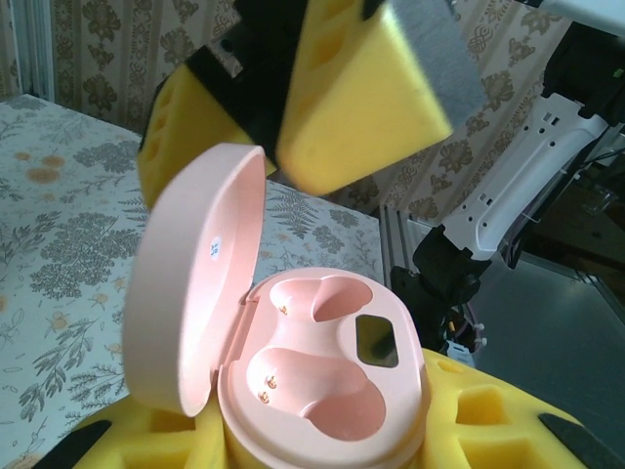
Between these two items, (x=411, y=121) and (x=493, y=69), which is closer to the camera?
(x=411, y=121)

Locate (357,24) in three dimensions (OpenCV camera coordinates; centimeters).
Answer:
(0.9, -4.5, 8.0)

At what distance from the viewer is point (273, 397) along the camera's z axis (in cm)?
7.1

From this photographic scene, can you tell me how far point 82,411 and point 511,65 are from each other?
777mm

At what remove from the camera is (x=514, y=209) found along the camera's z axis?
1.430 ft

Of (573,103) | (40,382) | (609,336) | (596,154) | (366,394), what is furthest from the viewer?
(609,336)

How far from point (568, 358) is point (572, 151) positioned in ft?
1.305

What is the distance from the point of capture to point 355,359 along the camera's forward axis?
2.86 inches

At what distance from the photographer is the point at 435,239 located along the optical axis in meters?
0.497

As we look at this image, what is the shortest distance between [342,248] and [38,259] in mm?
424

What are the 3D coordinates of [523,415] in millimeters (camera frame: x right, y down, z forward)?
(34, 29, 61)

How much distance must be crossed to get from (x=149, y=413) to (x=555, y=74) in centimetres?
47.0

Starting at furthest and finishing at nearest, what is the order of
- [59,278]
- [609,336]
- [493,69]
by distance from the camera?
[609,336] → [493,69] → [59,278]

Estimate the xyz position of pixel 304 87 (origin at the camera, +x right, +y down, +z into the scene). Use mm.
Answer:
(-3, -34, 88)

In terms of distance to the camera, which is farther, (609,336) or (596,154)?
(609,336)

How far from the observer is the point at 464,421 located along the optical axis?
0.069m

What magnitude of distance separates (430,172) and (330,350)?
29.64 inches

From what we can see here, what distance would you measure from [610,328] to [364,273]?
53.9cm

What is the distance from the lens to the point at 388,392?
6.6 centimetres

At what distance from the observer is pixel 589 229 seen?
1.227 meters

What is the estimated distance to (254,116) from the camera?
169 mm

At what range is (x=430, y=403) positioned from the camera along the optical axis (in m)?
0.065

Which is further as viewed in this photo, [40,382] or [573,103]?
[573,103]
